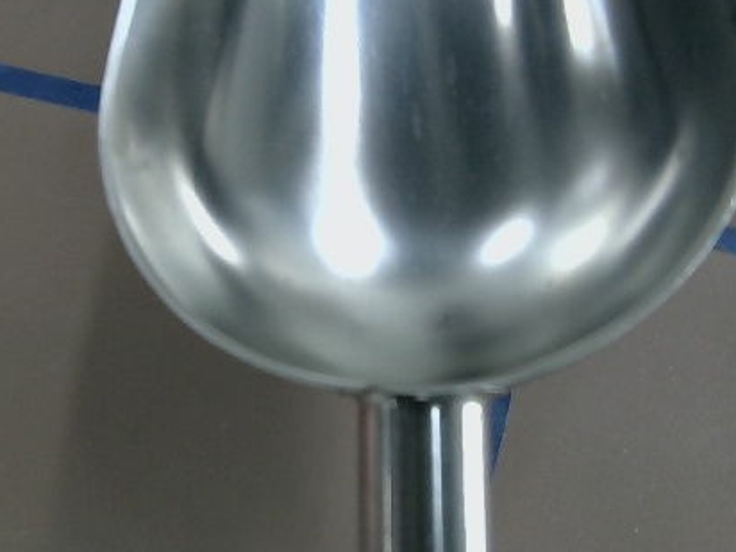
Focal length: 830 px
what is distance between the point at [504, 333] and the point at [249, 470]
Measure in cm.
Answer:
18.9cm or so.
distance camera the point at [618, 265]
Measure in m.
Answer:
The point at [618, 265] sits about 0.139m away.
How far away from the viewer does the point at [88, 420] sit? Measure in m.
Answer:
It's 0.297m away.
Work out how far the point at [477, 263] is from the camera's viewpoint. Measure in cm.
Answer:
The depth is 13.7cm.
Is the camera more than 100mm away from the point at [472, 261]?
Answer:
yes
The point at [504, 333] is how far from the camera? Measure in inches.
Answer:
Around 5.3in.
